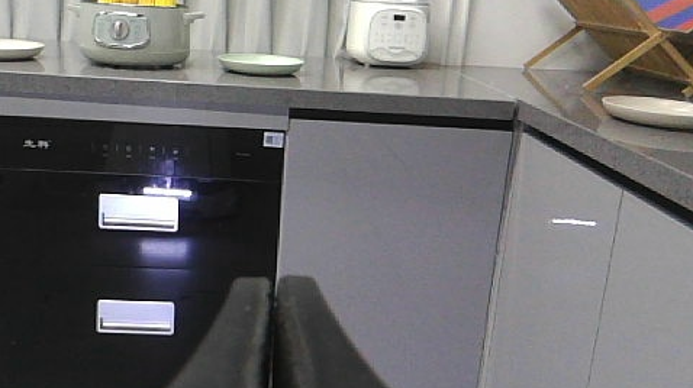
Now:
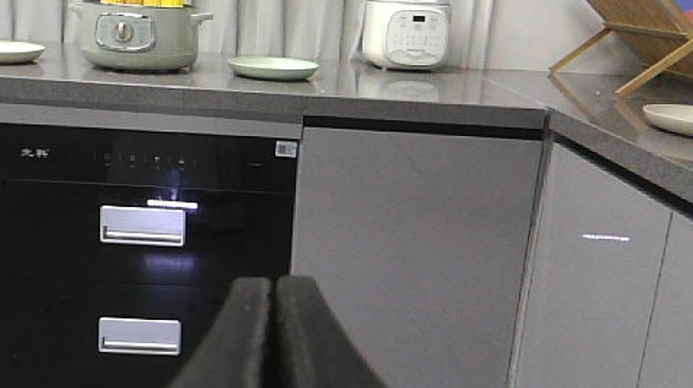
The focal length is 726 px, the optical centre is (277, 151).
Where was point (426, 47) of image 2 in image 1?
[407, 44]
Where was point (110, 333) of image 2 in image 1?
[108, 315]
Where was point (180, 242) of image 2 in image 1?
[174, 228]
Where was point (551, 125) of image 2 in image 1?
[520, 116]
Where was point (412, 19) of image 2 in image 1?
[393, 18]
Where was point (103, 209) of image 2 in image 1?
[102, 197]
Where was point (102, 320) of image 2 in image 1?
[100, 302]
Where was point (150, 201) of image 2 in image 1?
[145, 190]
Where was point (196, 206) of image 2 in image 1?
[189, 194]
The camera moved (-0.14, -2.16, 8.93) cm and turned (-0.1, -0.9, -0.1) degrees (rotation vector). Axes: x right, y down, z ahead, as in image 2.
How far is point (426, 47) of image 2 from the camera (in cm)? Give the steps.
Match in image 1: (407, 44)
Lens distortion: small
With the camera's turn undone = (407, 44) rotated by (0.1, 0.9, 0.1) degrees = (419, 43)
Disparity in x = 419 − 426 = -7 px, too small to triangulate
Depth ≈ 175.1 cm
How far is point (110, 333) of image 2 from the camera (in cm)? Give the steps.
Match in image 1: (108, 315)
Lens distortion: small
With the camera's turn undone = (108, 315) rotated by (0.1, 0.9, 0.1) degrees = (120, 313)
Disparity in y = 313 − 333 = -20 px
Pixels from centre = 313 − 151 = 162 px
Depth = (focal length × move down − pixels from centre × move ahead) ÷ disparity = (726 × (-2.16) − 162 × 8.93) ÷ (-20) = (-1568.16 − 1446.66) ÷ (-20) = -3014.82 ÷ (-20) = 150.7 cm
